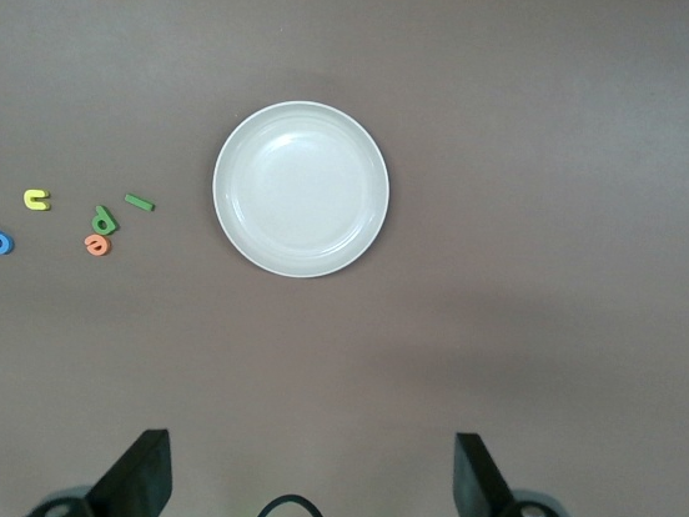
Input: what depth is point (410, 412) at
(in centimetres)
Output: 63.3 centimeters.
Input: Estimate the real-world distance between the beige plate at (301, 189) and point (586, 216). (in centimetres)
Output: 34.6 centimeters.
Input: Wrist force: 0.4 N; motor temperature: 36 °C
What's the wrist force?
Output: The wrist force is 0.4 N.
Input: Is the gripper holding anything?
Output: No, it's empty.
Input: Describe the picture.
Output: A round white plate and a few small colourful letter-shaped pieces lie on a plain grey-brown surface, with dark gripper fingers at the bottom edge.
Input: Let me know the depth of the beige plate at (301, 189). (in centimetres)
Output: 57.0 centimeters.
